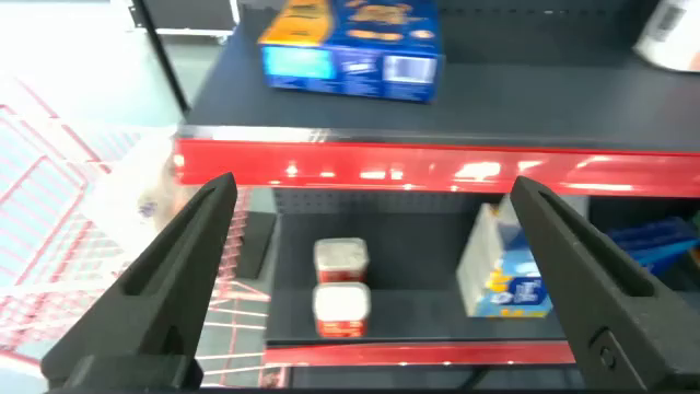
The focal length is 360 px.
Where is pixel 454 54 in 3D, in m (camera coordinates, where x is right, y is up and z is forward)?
(0.124, 0.176, 0.428)

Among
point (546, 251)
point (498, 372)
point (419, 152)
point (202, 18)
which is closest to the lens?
point (546, 251)

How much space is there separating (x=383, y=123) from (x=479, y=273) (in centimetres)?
37.7

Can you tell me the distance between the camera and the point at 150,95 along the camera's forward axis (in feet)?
6.961

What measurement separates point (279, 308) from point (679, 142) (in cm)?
59.6

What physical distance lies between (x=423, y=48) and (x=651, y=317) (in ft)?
0.946

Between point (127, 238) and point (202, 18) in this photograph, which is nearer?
point (127, 238)

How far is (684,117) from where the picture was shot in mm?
347

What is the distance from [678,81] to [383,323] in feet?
1.715

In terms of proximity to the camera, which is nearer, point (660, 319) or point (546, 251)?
point (660, 319)

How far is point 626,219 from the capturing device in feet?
2.645

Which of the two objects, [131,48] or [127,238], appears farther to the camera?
[131,48]

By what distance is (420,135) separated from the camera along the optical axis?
30.6 centimetres

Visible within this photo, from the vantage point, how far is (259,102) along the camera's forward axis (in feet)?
1.127

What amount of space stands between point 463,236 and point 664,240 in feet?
1.081

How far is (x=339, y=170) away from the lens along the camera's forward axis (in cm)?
30.2

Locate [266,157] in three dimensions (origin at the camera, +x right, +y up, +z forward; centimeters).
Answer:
(-7.0, 3.8, 30.1)

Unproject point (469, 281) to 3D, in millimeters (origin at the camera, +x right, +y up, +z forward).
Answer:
(212, -141, 640)

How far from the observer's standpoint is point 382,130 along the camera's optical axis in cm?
30.3

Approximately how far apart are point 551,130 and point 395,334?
0.435 metres

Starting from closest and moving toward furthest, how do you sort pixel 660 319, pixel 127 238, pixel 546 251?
pixel 660 319 → pixel 546 251 → pixel 127 238

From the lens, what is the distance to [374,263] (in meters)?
0.726

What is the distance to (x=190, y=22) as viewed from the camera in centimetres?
229.2
